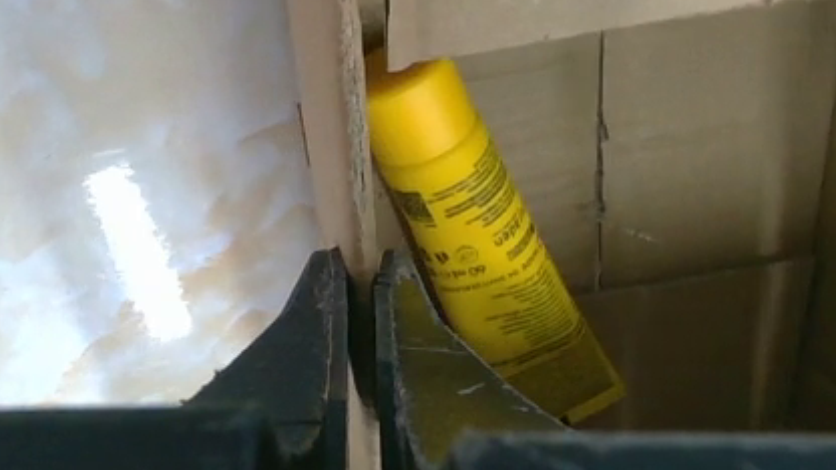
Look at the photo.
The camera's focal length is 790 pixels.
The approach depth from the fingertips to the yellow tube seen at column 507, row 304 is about 3.3 centimetres.
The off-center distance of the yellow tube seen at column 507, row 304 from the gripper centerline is 3.9 centimetres right.
